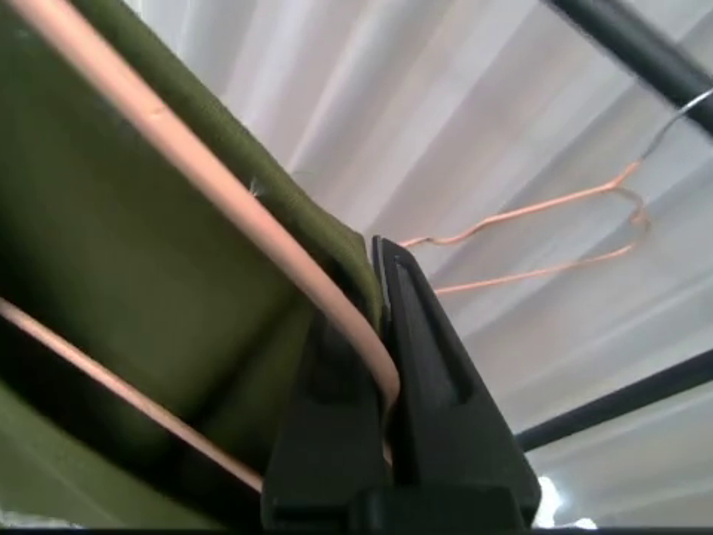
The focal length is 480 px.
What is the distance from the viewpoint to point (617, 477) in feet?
4.158

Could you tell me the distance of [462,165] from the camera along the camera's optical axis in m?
1.039

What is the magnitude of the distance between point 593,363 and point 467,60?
738 millimetres

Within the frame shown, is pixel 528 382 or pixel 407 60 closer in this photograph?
pixel 407 60

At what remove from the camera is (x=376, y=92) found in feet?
3.433

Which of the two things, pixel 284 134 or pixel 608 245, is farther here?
pixel 284 134

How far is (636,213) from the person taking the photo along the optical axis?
3.040ft

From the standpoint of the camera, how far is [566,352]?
1168mm

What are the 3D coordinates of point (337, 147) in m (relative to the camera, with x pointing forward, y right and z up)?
(1.163, -0.047, 0.288)

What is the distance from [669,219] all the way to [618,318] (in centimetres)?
24.9

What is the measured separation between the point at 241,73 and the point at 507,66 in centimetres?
64.4

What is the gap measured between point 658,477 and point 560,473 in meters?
0.235

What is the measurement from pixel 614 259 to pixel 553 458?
0.621 metres

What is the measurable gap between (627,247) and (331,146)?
67.3 cm

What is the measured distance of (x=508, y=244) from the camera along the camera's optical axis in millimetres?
1085

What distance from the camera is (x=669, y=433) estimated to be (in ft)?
3.692

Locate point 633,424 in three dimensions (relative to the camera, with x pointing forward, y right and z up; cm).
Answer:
(114.7, 64.1, -36.5)

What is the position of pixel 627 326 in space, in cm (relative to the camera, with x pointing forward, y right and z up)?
(106.0, 57.8, -12.6)

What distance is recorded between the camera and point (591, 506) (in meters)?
1.358

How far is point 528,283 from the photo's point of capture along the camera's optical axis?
1.103m
